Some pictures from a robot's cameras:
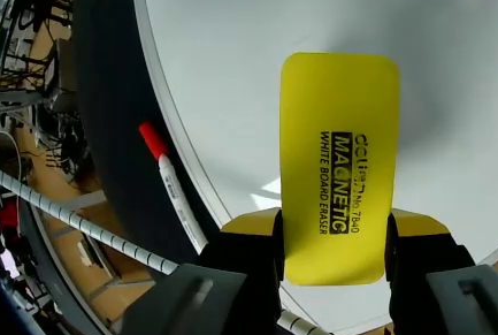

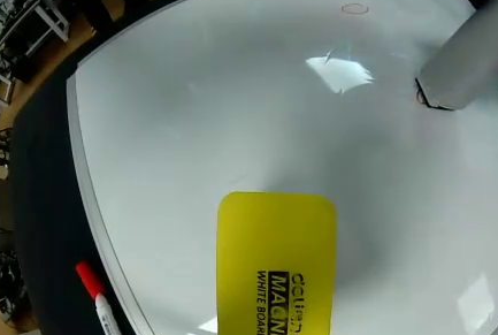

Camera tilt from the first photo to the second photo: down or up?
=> up
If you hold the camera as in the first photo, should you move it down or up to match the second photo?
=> up
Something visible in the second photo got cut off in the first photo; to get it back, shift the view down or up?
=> up
